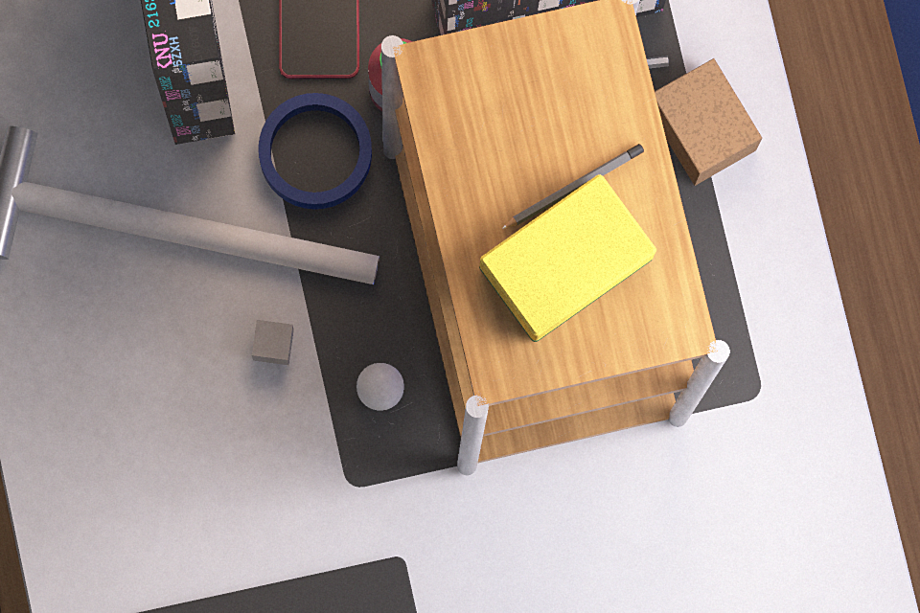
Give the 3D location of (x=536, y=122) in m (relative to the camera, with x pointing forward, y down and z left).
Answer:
(2.626, -0.137, -0.057)

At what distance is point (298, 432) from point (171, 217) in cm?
21.0

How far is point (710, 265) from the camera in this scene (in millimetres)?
2998

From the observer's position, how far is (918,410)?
359.9cm

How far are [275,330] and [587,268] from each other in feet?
1.490

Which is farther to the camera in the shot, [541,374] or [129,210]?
[129,210]

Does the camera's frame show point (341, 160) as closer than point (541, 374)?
No

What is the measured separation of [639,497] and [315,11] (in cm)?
49.9

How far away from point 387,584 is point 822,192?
89.0cm

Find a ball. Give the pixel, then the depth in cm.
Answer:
(379,386), 293.7 cm

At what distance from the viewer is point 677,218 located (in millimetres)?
2617

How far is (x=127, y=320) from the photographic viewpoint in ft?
9.785

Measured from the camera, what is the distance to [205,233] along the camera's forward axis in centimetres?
296.9

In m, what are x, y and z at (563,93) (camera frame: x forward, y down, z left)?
(2.630, -0.159, -0.078)

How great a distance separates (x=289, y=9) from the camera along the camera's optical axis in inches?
118.85

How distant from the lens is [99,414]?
116.90 inches

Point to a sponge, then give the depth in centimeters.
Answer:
[566,258], 257.6 centimeters

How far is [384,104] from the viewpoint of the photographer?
2.809m
